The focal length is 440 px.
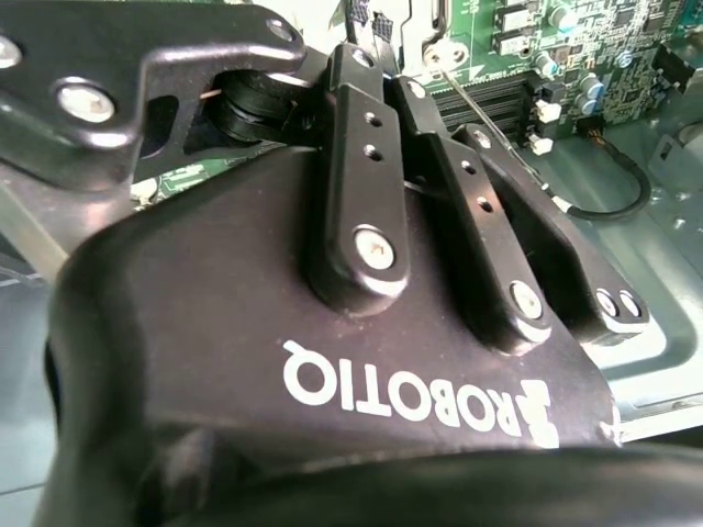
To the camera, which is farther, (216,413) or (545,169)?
(545,169)

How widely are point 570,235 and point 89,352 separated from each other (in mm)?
110

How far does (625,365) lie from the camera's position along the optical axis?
6.58 inches

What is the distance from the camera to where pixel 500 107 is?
21.9 cm

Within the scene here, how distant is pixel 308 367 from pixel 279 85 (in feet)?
0.271

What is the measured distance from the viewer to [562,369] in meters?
0.089

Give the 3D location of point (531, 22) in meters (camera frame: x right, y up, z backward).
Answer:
(0.079, 0.104, -0.187)

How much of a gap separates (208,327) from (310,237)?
0.084 feet

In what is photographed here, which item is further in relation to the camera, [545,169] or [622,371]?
[545,169]

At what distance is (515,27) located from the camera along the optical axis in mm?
184

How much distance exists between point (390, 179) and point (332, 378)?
0.142 ft

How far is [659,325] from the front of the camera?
0.572 feet

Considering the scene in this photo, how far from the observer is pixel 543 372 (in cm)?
8.6

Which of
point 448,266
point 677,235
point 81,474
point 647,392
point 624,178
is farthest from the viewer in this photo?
point 624,178

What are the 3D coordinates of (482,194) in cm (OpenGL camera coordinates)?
(3.1, 1.5, -10.1)

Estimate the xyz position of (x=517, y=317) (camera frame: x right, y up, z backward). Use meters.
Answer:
(0.031, -0.010, -0.079)

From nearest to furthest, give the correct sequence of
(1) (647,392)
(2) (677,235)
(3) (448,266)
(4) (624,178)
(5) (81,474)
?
(5) (81,474)
(3) (448,266)
(1) (647,392)
(2) (677,235)
(4) (624,178)

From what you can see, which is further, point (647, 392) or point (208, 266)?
point (647, 392)

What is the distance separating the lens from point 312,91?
0.121 m

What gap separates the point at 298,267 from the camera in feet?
0.249

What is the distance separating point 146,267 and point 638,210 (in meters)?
0.222

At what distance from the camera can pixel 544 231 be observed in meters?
0.114

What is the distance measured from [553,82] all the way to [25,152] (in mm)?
206
